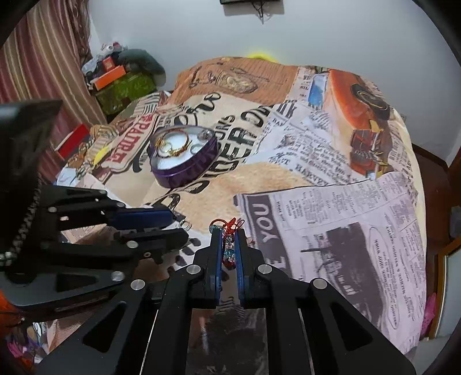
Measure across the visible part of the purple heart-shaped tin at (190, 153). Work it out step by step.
Actual size ≈ 9.9 cm
Edges: (149, 162), (219, 148)
Size in the image = √((219 - 149)² + (162 - 148)²) = 71 px
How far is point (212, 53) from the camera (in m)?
1.102
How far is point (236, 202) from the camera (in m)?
0.169
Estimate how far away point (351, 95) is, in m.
0.384
